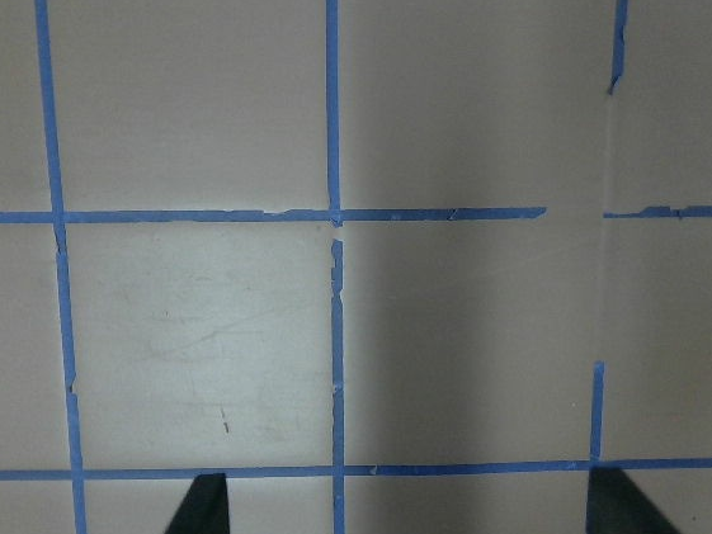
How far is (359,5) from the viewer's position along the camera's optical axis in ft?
1.617

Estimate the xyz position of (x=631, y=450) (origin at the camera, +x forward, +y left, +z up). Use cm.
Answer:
(55.3, -26.0, -17.4)

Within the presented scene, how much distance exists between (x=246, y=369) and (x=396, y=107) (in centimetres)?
26.8

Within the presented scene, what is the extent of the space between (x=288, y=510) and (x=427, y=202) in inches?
12.43

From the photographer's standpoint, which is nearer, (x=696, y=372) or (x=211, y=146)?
(x=211, y=146)

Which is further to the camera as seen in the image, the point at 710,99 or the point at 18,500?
the point at 18,500

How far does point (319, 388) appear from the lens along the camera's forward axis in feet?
1.767

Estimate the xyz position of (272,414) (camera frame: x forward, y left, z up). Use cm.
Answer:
(54.1, 7.7, -13.6)

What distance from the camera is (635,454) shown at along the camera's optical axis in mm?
553

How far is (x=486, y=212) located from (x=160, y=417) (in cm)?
34.9

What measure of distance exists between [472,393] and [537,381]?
6.1 cm

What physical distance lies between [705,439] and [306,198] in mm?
437

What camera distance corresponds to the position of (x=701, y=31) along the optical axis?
0.500 meters

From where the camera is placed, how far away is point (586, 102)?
1.664 ft

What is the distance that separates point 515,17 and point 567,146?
4.64 inches

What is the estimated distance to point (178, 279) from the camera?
0.522 metres

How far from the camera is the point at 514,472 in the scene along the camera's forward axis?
553 millimetres

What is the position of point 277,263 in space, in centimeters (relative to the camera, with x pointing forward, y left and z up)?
(52.2, 7.0, 0.3)

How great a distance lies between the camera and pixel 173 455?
54.5cm

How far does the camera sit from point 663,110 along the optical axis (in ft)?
1.670

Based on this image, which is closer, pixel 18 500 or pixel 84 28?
pixel 84 28
